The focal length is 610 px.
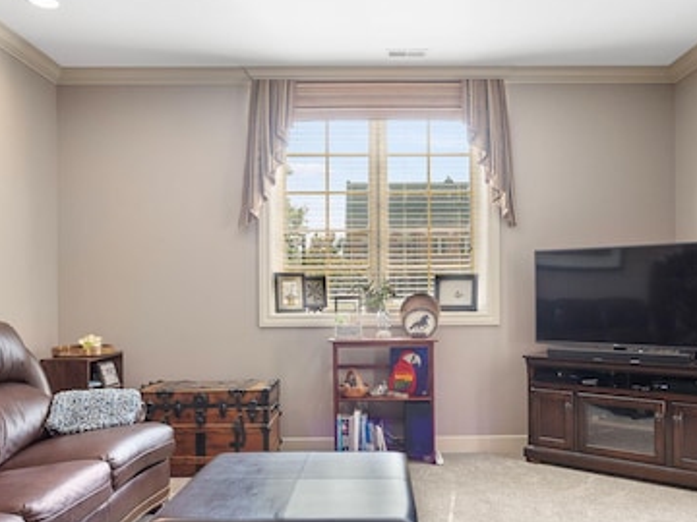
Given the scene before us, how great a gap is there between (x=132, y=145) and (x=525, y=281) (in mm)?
3053

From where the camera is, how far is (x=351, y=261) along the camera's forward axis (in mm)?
4678

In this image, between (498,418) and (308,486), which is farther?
(498,418)

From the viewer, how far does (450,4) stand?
3480 mm

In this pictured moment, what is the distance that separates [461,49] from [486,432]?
8.93 feet

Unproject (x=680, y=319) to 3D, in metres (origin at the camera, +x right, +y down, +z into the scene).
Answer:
(2.03, 0.36, 3.57)

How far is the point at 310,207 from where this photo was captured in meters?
4.71

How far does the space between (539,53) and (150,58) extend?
266 cm

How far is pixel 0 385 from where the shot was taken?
3214 millimetres

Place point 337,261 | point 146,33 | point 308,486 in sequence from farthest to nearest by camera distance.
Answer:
point 337,261, point 146,33, point 308,486

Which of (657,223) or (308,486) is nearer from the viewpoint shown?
(308,486)

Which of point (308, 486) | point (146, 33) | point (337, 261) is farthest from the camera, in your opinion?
point (337, 261)

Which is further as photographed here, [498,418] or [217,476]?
[498,418]

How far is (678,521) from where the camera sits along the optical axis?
9.85 ft

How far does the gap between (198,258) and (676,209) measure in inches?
139

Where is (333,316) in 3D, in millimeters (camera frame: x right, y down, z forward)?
(-95, 415, 4559)

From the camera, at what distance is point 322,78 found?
14.9ft

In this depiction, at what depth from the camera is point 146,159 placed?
466 cm

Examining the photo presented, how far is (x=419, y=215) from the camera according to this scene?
4.66 m

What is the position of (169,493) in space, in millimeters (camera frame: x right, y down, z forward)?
(-1017, 1344, 3551)

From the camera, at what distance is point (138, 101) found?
184 inches

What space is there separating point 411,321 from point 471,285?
1.89 ft

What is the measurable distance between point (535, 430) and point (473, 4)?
108 inches
